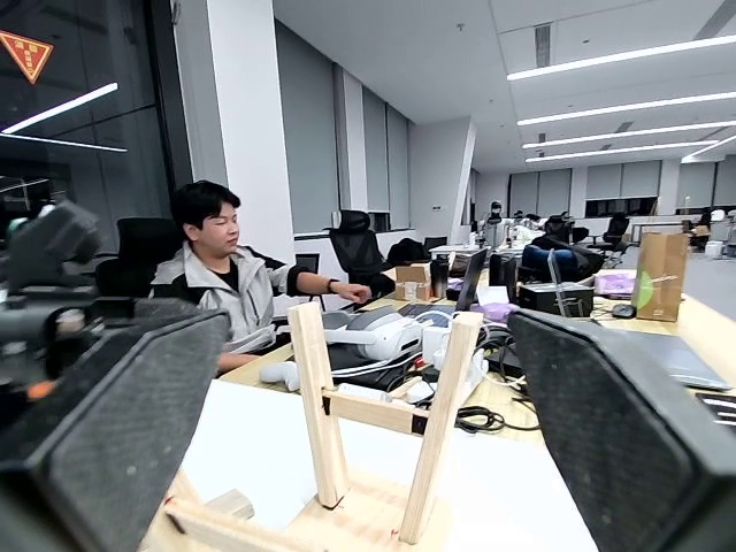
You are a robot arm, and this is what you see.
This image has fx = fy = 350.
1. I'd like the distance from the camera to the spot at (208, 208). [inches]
39.5in.
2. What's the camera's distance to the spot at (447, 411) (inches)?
11.3in.
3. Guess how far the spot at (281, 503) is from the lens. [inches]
15.9in.
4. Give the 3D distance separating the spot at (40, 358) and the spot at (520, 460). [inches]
19.6in.
